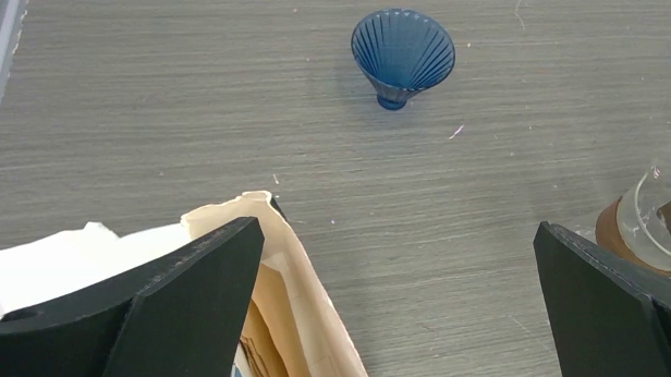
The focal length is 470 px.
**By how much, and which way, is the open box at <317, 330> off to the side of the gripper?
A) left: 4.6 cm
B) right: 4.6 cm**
A)

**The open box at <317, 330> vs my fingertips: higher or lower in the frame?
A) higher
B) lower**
B)

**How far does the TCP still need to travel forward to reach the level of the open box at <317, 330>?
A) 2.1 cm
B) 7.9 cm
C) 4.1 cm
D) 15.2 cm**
A)

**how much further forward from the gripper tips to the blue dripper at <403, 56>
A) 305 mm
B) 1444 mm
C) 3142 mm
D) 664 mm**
A)

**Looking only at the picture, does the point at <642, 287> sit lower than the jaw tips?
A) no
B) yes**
B)

